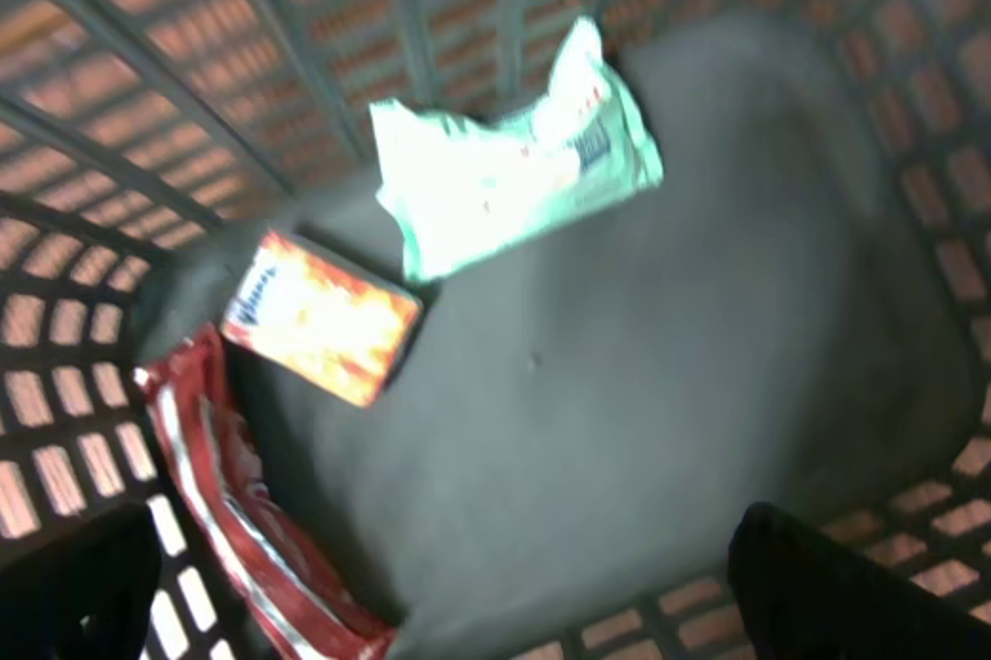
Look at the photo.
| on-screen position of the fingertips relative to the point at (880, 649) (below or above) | Above. |
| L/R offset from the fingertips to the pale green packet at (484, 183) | Right: 1.9cm. |
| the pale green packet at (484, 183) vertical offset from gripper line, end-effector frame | Up: 1.0cm. |
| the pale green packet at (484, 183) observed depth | 25.7cm. |
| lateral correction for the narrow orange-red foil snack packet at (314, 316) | Left. |
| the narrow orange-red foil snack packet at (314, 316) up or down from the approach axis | Down. |
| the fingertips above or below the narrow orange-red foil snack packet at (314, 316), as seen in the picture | Below. |
